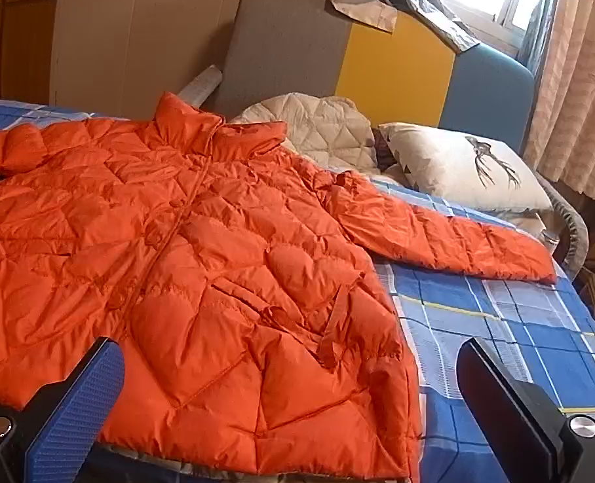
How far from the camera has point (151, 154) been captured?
1.763 ft

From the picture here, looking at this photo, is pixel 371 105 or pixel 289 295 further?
pixel 371 105

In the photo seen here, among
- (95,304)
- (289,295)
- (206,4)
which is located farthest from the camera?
(206,4)

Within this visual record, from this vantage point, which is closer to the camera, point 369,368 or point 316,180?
point 369,368

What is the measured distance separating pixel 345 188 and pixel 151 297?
14.34 inches

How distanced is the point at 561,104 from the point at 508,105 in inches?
11.94

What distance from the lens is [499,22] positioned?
1441mm

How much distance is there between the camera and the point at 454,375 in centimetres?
39.6

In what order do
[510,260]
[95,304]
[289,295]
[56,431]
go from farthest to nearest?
[510,260] > [289,295] > [95,304] > [56,431]

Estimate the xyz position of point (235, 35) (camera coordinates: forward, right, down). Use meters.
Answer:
(1.209, -0.200, -0.674)

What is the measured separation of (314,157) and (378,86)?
0.402 metres

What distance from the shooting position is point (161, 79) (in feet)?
5.246

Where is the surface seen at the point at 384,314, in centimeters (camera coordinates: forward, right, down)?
(37.2, 8.1, 6.8)

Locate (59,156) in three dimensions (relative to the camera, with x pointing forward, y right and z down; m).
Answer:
(0.459, -0.307, -0.108)

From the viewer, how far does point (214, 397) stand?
26.5 cm

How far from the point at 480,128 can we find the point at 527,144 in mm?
279

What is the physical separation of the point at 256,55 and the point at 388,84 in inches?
17.66

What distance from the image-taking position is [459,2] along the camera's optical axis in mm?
1406

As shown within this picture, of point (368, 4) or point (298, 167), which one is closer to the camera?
point (298, 167)

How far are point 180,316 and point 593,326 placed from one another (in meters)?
0.671

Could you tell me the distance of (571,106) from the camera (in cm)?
137.7

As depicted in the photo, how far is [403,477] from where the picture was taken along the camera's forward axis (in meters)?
0.248

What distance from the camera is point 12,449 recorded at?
0.206 feet
